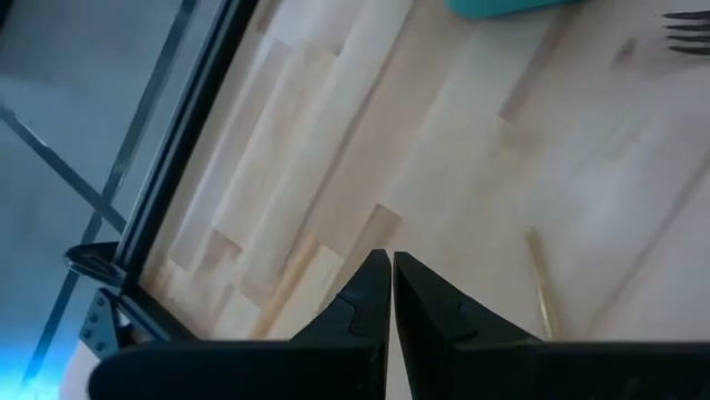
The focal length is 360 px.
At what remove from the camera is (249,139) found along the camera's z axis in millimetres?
321

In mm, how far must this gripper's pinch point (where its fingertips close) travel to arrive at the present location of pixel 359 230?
175

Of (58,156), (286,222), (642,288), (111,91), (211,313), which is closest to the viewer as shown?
(642,288)

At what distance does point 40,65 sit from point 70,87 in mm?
265

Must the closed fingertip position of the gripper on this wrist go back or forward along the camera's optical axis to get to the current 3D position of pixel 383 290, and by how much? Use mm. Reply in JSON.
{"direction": "back", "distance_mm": 33}

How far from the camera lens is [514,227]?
24.4 cm

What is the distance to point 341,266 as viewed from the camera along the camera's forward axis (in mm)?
290

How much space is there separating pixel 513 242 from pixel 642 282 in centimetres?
7.7

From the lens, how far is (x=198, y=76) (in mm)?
318

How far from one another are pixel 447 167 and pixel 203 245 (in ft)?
0.774

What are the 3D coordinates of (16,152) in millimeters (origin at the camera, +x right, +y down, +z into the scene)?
(-1792, -268, 1865)

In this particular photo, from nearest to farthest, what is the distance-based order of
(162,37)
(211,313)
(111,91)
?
(211,313) → (162,37) → (111,91)

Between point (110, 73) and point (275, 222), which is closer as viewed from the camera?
point (275, 222)

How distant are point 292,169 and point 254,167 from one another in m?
0.039

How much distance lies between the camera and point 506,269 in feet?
0.807

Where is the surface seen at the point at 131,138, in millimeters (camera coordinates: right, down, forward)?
(-993, -287, 1563)

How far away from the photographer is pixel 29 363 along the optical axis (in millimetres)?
1822

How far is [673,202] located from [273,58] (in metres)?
0.307

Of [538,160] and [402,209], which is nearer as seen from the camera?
[538,160]

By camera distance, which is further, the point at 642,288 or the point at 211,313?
the point at 211,313

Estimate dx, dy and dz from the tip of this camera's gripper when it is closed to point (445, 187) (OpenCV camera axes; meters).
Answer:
(0.053, -0.031, 0.151)

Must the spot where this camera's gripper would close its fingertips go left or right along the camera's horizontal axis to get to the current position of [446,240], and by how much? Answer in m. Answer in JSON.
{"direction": "right", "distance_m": 0.054}

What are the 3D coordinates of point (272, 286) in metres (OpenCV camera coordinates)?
(-0.075, 0.072, 0.314)

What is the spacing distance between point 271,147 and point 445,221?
0.528 feet

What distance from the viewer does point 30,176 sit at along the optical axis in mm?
1822

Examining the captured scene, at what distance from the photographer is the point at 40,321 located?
1.791 meters

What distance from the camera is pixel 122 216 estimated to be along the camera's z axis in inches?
62.20
